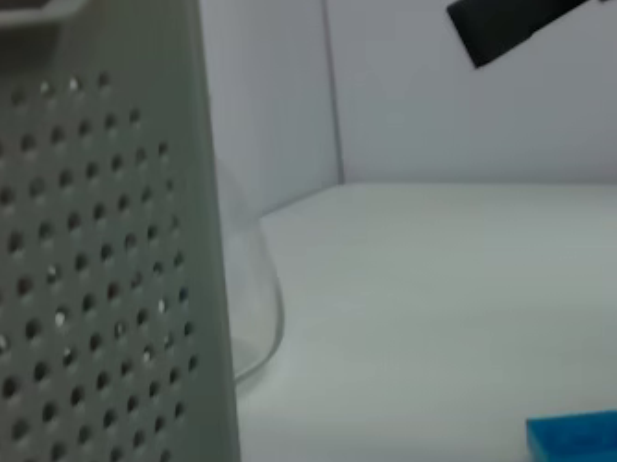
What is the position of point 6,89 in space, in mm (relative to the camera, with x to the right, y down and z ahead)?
(-65, -30, 251)

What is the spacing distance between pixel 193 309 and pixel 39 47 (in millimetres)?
90

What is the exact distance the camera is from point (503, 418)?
40.7cm

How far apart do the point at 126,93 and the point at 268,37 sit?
53.3 centimetres

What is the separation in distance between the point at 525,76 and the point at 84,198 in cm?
58.8

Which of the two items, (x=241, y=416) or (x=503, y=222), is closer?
(x=241, y=416)

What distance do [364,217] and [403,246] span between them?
9.6 cm

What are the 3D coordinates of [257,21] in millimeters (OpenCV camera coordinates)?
(-35, -146, 801)

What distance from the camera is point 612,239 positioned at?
25.21 inches

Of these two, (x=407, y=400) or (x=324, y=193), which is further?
(x=324, y=193)

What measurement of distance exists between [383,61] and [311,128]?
2.92 inches

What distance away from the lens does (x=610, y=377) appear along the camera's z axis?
43.5cm

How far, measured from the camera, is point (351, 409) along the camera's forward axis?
17.03 inches

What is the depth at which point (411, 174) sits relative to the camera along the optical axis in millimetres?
874

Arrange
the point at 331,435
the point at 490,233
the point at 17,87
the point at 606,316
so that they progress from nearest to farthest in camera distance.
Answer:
the point at 17,87 → the point at 331,435 → the point at 606,316 → the point at 490,233

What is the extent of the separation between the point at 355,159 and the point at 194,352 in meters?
0.59

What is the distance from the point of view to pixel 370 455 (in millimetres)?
389

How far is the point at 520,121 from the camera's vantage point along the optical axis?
0.82m

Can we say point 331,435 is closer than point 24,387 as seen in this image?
No

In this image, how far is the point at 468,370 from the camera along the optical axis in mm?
459

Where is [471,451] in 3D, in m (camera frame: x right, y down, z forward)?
(0.056, 0.076, 0.383)

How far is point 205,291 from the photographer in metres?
0.32

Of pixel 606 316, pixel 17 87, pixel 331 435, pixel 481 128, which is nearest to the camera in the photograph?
pixel 17 87
